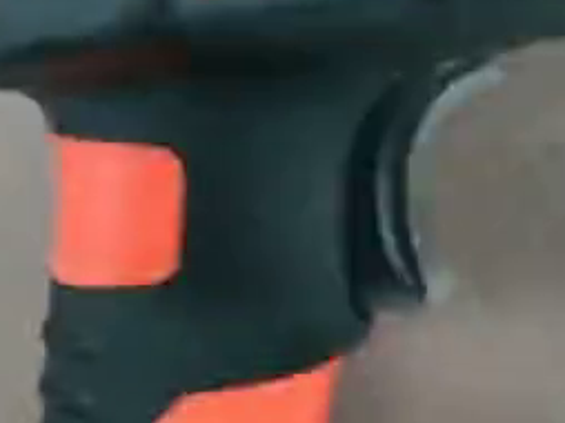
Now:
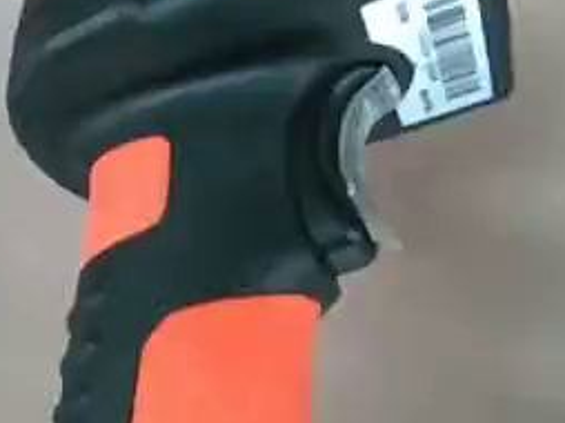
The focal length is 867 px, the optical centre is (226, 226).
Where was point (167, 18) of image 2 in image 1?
moved
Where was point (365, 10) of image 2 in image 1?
moved
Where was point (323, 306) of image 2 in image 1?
moved
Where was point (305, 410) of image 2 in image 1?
moved
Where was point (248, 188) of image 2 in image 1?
moved
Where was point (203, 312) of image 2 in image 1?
moved
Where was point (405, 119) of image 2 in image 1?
moved
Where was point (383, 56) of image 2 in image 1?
moved
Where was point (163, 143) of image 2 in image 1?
moved
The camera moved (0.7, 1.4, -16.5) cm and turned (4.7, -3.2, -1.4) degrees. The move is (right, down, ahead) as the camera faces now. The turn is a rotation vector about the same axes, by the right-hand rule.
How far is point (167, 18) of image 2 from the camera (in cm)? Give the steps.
Same point in image 1: it moved, so can't triangulate
Estimated depth ≈ 13.5 cm
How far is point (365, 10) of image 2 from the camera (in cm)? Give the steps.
Same point in image 1: it moved, so can't triangulate
Estimated depth ≈ 13.2 cm
